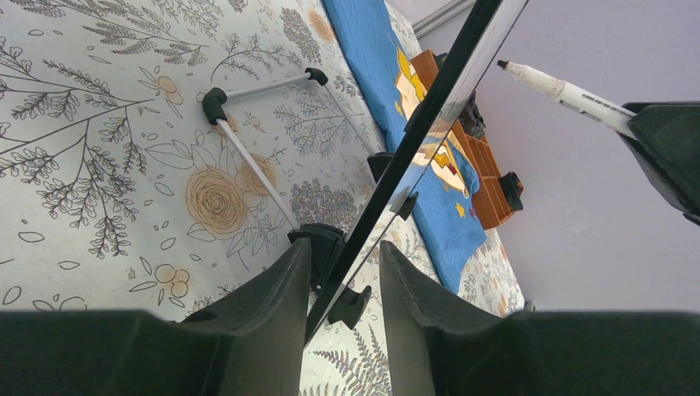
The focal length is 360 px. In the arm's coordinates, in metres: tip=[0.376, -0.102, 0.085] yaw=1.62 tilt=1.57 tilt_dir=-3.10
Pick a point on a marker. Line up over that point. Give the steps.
Marker: at (574, 98)
Where the gripper would land: (346, 245)
Error right in the image ≈ 0.045 m
Error up in the image ≈ 0.065 m
Image right, in the arm's axes = (cos(yaw), sin(yaw)) = (cos(1.62), sin(1.62)) = (-0.049, 0.999)
Image up, in the arm's axes = (-sin(yaw), cos(yaw)) = (-0.999, -0.049)
Move = error right * image right + error up * image up = 0.045 * (-0.049, 0.999) + 0.065 * (-0.999, -0.049) = (-0.067, 0.042) m
Target = tip + move = (0.376, -0.102) + (-0.067, 0.042) = (0.309, -0.060) m
Length of the move = sqrt((-0.067)^2 + 0.042^2) = 0.079 m
Lined up before the move (within 0.02 m)? 0.079 >= 0.02, so no
